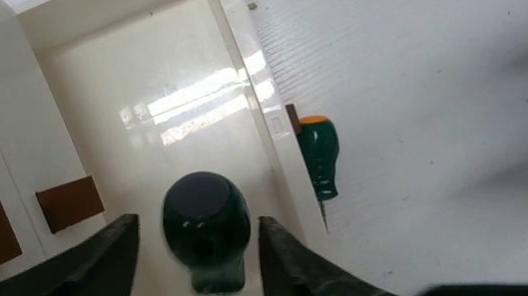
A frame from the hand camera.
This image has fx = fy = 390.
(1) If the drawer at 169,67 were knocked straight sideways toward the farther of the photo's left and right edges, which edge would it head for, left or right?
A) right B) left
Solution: A
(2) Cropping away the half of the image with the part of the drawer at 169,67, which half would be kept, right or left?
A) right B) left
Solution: A
